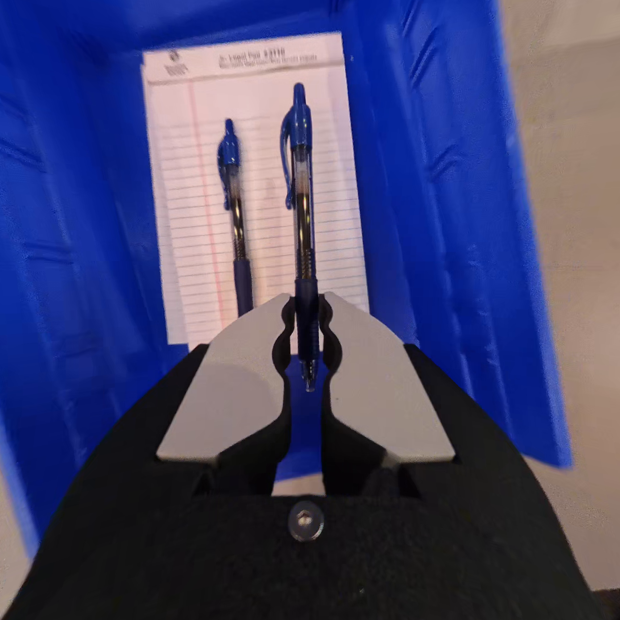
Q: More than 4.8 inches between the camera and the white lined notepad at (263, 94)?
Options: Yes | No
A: Yes
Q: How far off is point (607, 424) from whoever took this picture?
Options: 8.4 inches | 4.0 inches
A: 8.4 inches
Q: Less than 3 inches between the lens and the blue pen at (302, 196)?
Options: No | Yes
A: No
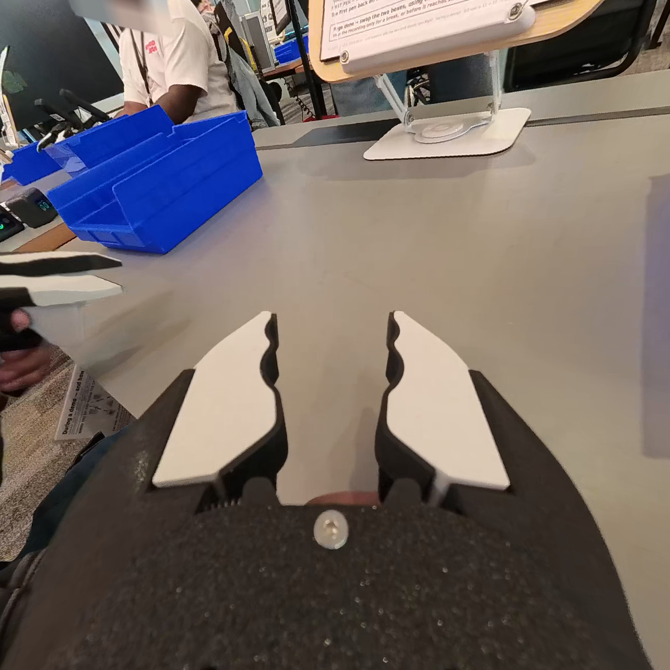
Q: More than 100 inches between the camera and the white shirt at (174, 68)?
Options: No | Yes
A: No
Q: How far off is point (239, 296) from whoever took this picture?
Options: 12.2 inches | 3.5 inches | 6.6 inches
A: 12.2 inches
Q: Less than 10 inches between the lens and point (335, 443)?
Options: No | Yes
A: Yes
